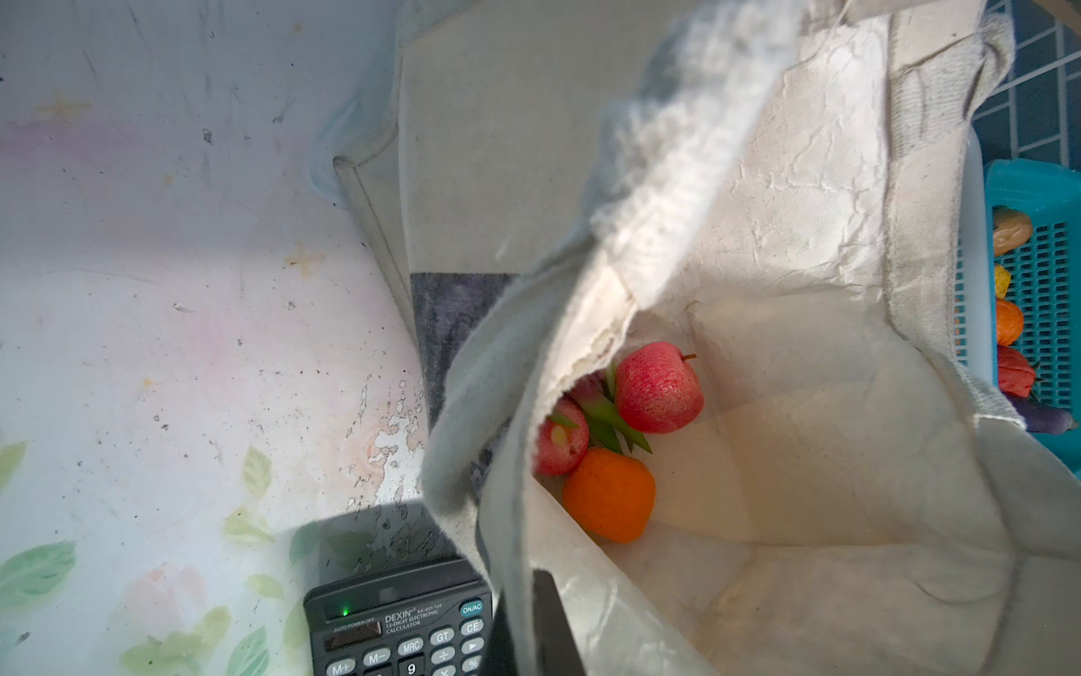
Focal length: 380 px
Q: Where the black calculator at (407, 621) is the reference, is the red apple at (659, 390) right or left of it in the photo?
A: right
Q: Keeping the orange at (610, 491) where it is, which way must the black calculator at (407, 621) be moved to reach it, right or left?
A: right
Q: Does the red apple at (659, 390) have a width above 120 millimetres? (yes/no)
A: no
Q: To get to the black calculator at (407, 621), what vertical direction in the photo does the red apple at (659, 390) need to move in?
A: down
